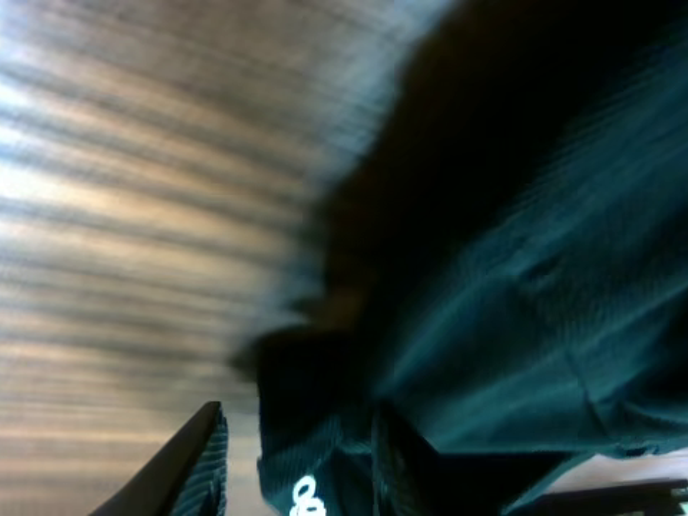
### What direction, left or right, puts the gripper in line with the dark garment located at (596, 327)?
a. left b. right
b

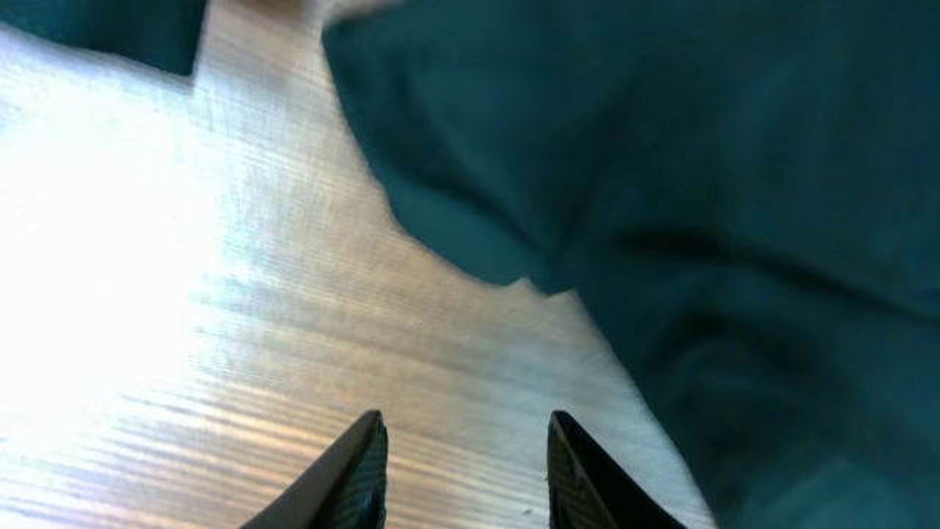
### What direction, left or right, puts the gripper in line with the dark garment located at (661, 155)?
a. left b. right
b

